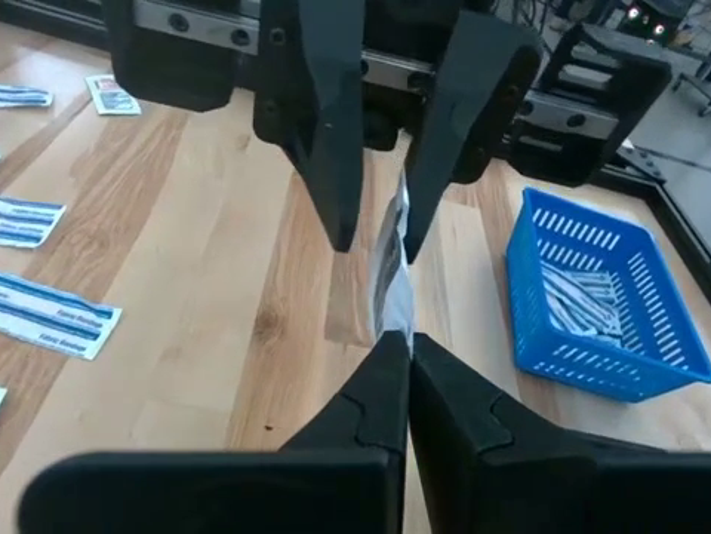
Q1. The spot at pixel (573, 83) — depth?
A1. It's roughly 0.167 m from the lens.

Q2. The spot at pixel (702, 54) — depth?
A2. It's roughly 4.451 m from the lens.

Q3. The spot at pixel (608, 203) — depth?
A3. It's roughly 0.533 m from the lens.

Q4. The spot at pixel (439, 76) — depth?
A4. It's roughly 0.142 m from the lens.

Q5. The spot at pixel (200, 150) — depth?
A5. It's roughly 0.401 m from the lens.

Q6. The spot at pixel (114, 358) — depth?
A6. It's roughly 0.255 m from the lens.

